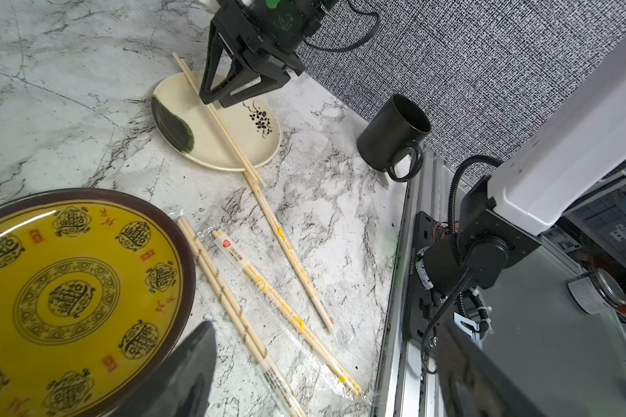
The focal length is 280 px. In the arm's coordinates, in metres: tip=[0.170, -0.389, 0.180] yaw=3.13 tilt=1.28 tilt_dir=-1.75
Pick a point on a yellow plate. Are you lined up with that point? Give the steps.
Yellow plate: at (51, 293)
Spot straight below the gripper: (205, 399)
Error right in the image ≈ -0.115 m
Error up in the image ≈ 0.046 m
Image right, in the arm's axes = (cos(yaw), sin(yaw)) = (cos(3.13), sin(3.13)) = (-1.000, 0.012)
Image up, in the arm's axes = (-sin(yaw), cos(yaw)) = (-0.012, -1.000)
Move = error right × image right + error up × image up = -0.115 × (-1.000, 0.012) + 0.046 × (-0.012, -1.000) = (0.114, -0.047) m
Goal = tip + move = (0.170, -0.389) + (0.114, -0.047) = (0.284, -0.436) m
Distance to move = √(0.114² + (-0.047)²) = 0.123 m
Lined up (within 0.02 m)? 0.123 ≥ 0.02, so no
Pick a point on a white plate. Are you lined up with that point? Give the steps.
White plate: at (186, 126)
Spot straight below the gripper: (205, 399)
Error right in the image ≈ -0.086 m
Error up in the image ≈ 0.223 m
Image right, in the arm's axes = (cos(yaw), sin(yaw)) = (cos(3.13), sin(3.13)) = (-1.000, 0.012)
Image up, in the arm's axes = (-sin(yaw), cos(yaw)) = (-0.012, -1.000)
Move = error right × image right + error up × image up = -0.086 × (-1.000, 0.012) + 0.223 × (-0.012, -1.000) = (0.083, -0.224) m
Goal = tip + move = (0.170, -0.389) + (0.083, -0.224) = (0.253, -0.613) m
Distance to move = √(0.083² + (-0.224)²) = 0.239 m
Lined up (within 0.02 m)? 0.239 ≥ 0.02, so no
